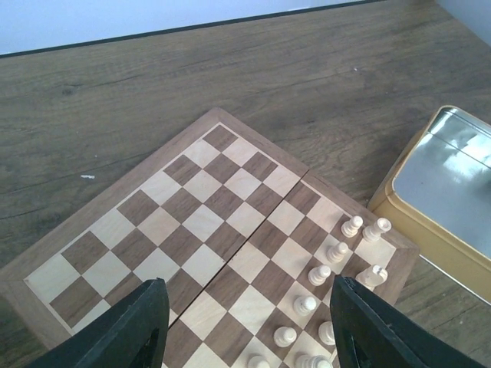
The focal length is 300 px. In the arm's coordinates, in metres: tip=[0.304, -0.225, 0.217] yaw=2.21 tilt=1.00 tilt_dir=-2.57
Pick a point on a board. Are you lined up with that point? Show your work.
Board: at (229, 325)
Going straight down, the gripper lands at: (227, 344)
Error right in the image ≈ 0.001 m
Error up in the image ≈ 0.015 m
Image right, in the arm's axes = (cos(yaw), sin(yaw)) = (cos(2.21), sin(2.21)) = (-0.597, 0.803)
Image up, in the arm's axes = (-sin(yaw), cos(yaw)) = (-0.803, -0.597)
Move = error right × image right + error up × image up = 0.001 × (-0.597, 0.803) + 0.015 × (-0.803, -0.597) = (-0.013, -0.008) m
New position = tip + move = (0.304, -0.225) + (-0.013, -0.008) = (0.291, -0.233) m
Distance to move = √((-0.013)² + (-0.008)²) = 0.015 m
Lined up (within 0.02 m)? 0.015 < 0.02, so yes
